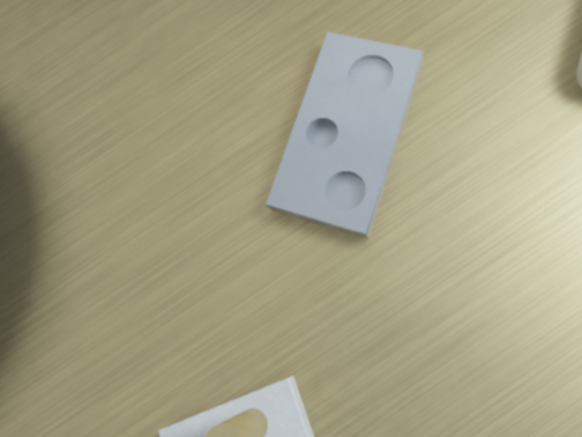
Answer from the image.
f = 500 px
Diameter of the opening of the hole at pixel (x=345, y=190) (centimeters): 1.8 cm
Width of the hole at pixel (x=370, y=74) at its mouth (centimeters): 2.1 cm
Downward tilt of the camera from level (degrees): 72 degrees
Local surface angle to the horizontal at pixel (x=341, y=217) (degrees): 0 degrees
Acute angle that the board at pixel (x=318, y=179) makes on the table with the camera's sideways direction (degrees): 71 degrees
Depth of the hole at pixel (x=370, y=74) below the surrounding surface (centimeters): 0.3 cm
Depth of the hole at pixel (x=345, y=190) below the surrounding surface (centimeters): 0.6 cm
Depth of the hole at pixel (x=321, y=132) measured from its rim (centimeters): 0.7 cm
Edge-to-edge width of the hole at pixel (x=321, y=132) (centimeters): 1.5 cm
